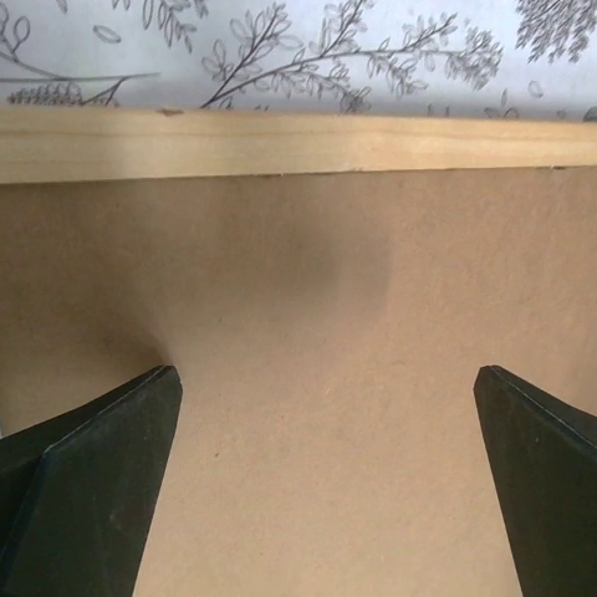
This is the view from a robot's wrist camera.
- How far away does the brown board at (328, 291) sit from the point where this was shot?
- 6.8 inches.
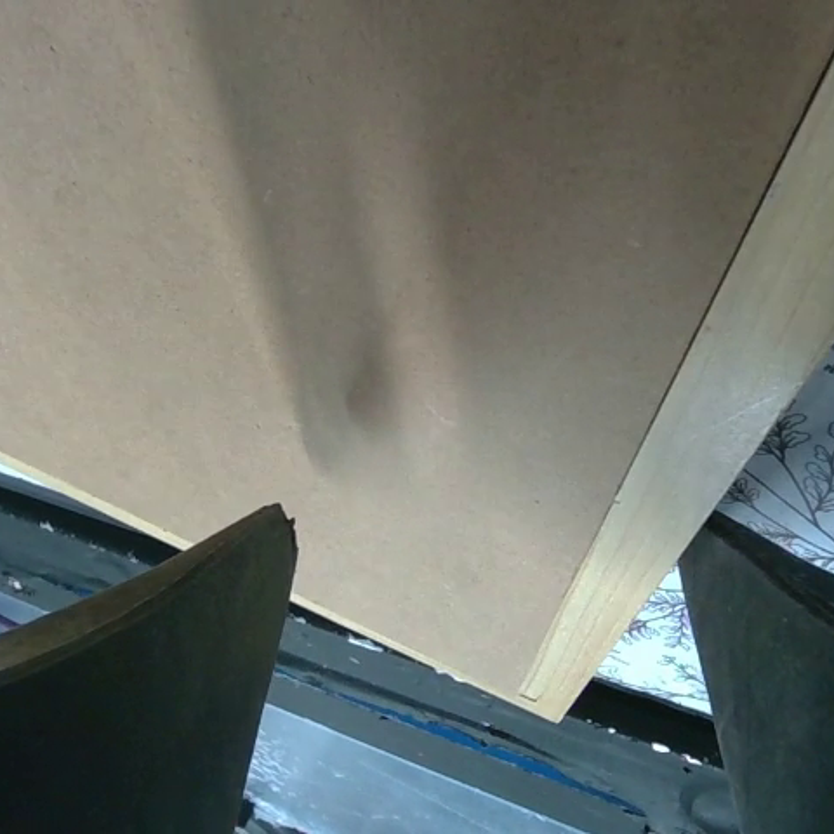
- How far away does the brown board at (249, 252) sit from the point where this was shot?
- 4.8 inches.
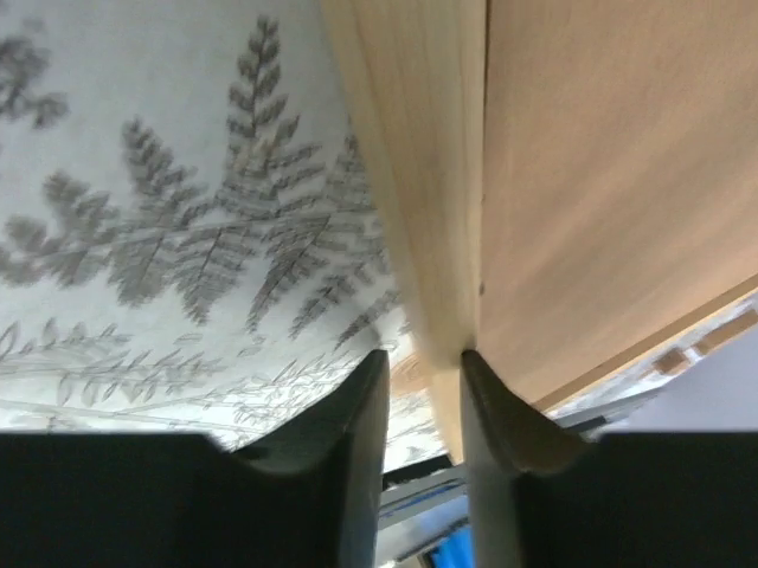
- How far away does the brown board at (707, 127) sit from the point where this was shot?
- 5.2 inches.
